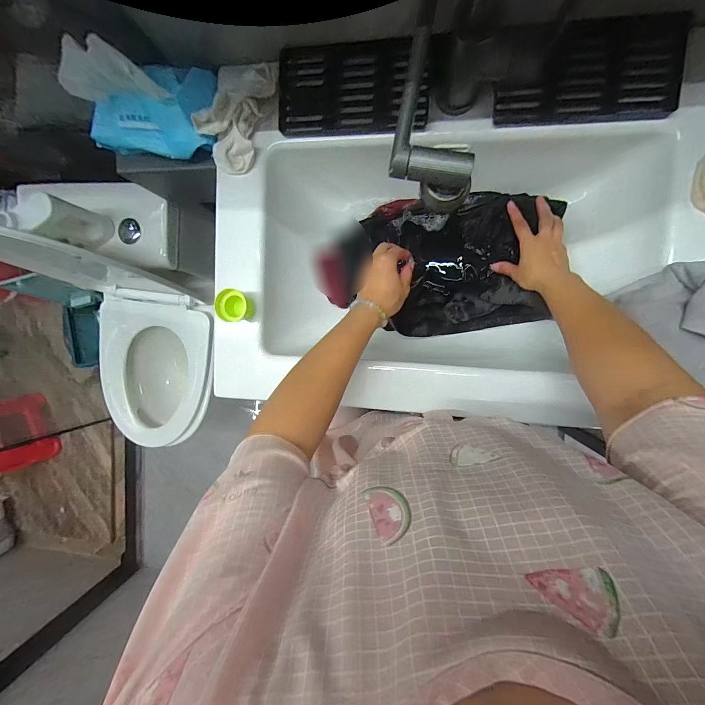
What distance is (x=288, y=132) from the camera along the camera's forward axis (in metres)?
0.454

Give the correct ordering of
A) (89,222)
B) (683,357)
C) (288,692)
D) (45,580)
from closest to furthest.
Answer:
1. (288,692)
2. (683,357)
3. (89,222)
4. (45,580)

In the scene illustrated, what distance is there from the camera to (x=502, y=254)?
521 millimetres

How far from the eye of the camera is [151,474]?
4.798 feet

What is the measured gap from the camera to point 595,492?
0.208m

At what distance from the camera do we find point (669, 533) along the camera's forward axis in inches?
6.86

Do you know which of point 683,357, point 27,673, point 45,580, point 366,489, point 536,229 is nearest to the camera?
point 366,489

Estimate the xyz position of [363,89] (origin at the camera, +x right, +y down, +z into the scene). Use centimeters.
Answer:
(1.5, -36.2, 43.5)

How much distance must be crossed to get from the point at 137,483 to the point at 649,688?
1.785 m

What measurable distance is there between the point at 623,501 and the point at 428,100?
48.7 centimetres

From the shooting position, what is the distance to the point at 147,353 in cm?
104.1

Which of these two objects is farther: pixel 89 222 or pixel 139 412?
pixel 139 412

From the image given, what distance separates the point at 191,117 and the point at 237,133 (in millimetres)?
75

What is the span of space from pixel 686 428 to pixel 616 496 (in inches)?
3.24

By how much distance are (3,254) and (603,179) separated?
3.978 feet

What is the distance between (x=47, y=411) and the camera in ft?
4.541

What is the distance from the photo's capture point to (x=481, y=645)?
0.456 feet

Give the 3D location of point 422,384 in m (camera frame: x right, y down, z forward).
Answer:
(0.103, 0.047, 0.465)

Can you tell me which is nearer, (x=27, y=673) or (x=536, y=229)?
(x=536, y=229)

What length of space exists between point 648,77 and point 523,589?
1.838 feet

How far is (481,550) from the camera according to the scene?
178mm

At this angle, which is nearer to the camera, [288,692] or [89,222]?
[288,692]

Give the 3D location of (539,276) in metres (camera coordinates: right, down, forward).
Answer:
(0.257, -0.104, 0.434)
